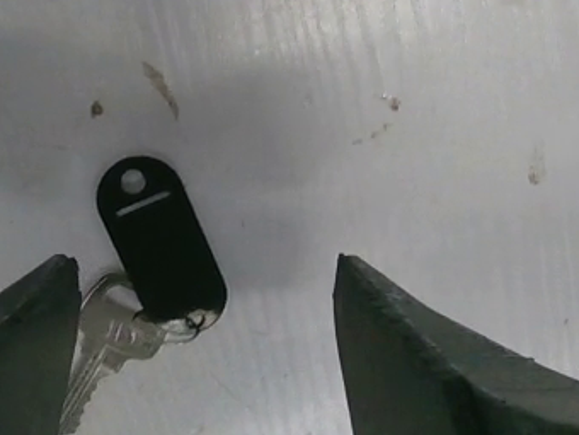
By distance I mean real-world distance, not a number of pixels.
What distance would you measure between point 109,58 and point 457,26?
3.27 inches

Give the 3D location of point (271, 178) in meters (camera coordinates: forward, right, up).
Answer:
(0.168, -0.005, 0.010)

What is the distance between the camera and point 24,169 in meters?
0.157

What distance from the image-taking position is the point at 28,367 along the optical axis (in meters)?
0.104

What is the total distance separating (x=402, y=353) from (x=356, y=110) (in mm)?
81

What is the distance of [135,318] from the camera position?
17.3 centimetres

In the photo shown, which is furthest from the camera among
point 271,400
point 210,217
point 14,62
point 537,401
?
point 271,400

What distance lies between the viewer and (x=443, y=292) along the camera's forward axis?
0.186m

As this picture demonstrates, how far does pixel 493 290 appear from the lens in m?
0.189

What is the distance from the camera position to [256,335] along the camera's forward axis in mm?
182

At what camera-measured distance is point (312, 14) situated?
6.16 inches

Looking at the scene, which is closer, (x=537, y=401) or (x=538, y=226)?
(x=537, y=401)

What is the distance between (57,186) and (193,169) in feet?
0.112

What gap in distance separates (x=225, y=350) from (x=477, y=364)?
102 mm

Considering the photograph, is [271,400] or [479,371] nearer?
[479,371]

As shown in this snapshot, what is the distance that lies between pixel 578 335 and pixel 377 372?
106 mm

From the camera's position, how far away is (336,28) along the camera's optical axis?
159 mm

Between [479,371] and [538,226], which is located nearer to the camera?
[479,371]

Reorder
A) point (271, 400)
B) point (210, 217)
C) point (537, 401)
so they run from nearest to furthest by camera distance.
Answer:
1. point (537, 401)
2. point (210, 217)
3. point (271, 400)

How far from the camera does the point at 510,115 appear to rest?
0.173 metres

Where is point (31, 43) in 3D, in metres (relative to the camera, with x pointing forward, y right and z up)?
(0.148, -0.060, 0.040)

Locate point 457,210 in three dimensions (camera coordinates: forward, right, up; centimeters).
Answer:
(17.9, 4.3, 0.2)

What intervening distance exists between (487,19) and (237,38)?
6.0 cm
